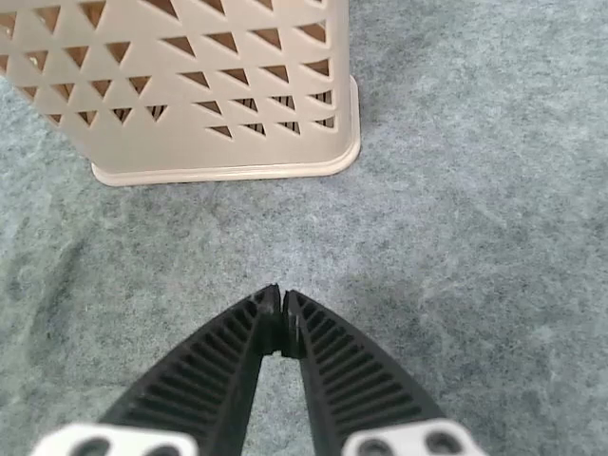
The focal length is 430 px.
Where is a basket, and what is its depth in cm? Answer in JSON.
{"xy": [190, 95], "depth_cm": 16.9}
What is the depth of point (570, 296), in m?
0.17
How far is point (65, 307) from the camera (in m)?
0.19
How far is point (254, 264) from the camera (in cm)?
19.0
